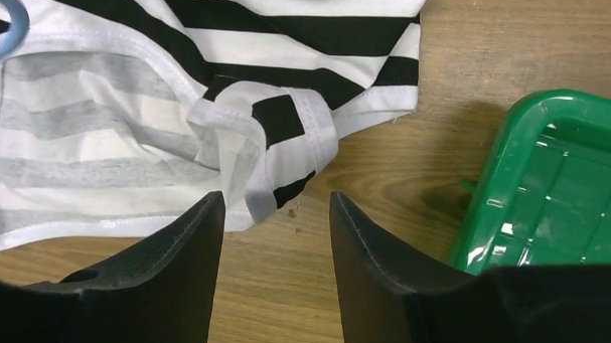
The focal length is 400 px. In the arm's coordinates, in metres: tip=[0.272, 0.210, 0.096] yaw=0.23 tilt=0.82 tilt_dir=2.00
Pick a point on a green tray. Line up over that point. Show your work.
Green tray: at (541, 205)
Where the gripper would land: (286, 193)
Offset right in the picture: about 0.123 m
Offset up in the picture: about -0.014 m
Picture right, in the arm's axes = (cos(yaw), sin(yaw)) = (cos(0.23), sin(0.23)) = (0.974, 0.228)
Picture up, in the arm's axes = (-sin(yaw), cos(yaw)) = (-0.228, 0.974)
Move = offset right * picture right + offset up * picture up = 0.123 * (0.974, 0.228) + (-0.014) * (-0.228, 0.974) = (0.123, 0.014) m
New position = tip + move = (0.272, 0.210) + (0.123, 0.014) = (0.395, 0.224) m
Length of the move = sqrt(0.123^2 + 0.014^2) = 0.124 m
Lined up before moving (within 0.02 m)? 0.124 >= 0.02, so no
